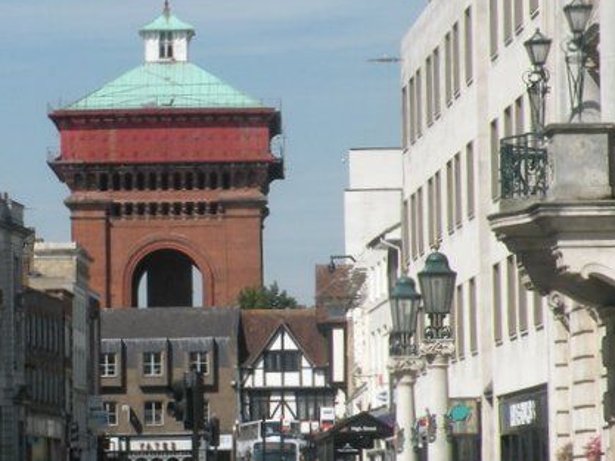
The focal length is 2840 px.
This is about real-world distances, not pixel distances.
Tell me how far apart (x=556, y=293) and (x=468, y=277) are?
77.6 feet

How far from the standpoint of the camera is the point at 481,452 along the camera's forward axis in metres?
60.8

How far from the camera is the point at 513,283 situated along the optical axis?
55.2 meters

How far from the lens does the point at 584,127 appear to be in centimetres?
3455

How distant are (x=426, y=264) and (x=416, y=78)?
36.2 metres

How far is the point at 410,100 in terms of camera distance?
71.8 m

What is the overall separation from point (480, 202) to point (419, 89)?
11652 mm

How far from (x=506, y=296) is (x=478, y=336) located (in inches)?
172

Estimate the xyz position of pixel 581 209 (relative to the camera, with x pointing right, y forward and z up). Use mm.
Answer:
(3316, 34591, 248)

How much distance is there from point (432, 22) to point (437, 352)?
97.8 feet

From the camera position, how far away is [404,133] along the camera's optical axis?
73.1 meters

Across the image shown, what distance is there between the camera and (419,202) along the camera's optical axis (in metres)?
70.1

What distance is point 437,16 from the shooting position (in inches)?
2601

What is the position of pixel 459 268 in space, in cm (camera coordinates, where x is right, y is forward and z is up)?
(334, 6269, -84)

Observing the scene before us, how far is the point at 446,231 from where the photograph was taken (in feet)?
213

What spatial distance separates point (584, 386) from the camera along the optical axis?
4132 cm

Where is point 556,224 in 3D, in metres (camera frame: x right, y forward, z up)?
(3.01, 34.57, 0.07)

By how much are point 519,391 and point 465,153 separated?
8.01m
